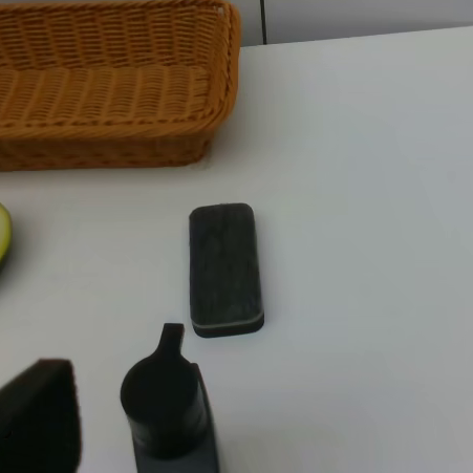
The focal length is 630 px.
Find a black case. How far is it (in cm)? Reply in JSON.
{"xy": [226, 269], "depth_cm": 44.7}
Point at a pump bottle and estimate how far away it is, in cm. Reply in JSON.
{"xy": [167, 400], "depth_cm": 25.2}
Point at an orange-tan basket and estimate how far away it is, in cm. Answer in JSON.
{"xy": [83, 86], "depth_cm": 62.2}
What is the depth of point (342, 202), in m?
0.506
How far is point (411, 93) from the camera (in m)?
0.596
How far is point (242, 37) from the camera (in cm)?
67.2
